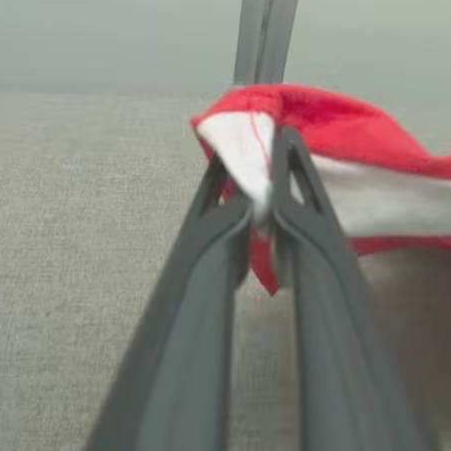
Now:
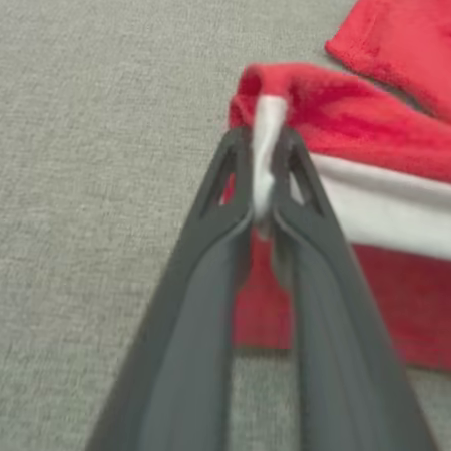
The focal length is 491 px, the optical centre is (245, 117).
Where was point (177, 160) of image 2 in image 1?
[10, 371]
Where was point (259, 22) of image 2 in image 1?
[114, 186]
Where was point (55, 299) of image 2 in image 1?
out of view
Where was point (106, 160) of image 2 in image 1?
out of view
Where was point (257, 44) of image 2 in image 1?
[109, 213]
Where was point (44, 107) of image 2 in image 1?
out of view
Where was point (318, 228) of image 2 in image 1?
on the gripper
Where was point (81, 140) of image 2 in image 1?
out of view
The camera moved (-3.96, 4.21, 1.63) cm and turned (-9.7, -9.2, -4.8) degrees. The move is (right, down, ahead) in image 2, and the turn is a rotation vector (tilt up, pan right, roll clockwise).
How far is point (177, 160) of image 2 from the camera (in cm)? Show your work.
In image 1: (10, 371)
Lens distortion: small
Without the rotation = (10, 371) rotated by (9.7, 9.2, 4.8) degrees = (98, 247)
Parallax in y = 247 − 160 = 87 px
Pixels from centre = 247 − 117 = 130 px
Depth = (focal length × move down − pixels from centre × move ahead) ÷ parallax = (491 × 4.21 − 130 × 1.63) ÷ 87 = (2067.11 − 211.9) ÷ 87 = 1855.21 ÷ 87 = 21.3 cm
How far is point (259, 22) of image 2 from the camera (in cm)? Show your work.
In image 1: (114, 186)
Lens distortion: small
Without the rotation = (114, 186) rotated by (9.7, 9.2, 4.8) degrees = (195, 94)
Parallax in y = 94 − 22 = 72 px
Pixels from centre = 94 − 117 = -23 px
Depth = (focal length × move down − pixels from centre × move ahead) ÷ parallax = (491 × 4.21 − (-23) × 1.63) ÷ 72 = (2067.11 − (-37.49)) ÷ 72 = 2104.6 ÷ 72 = 29.2 cm
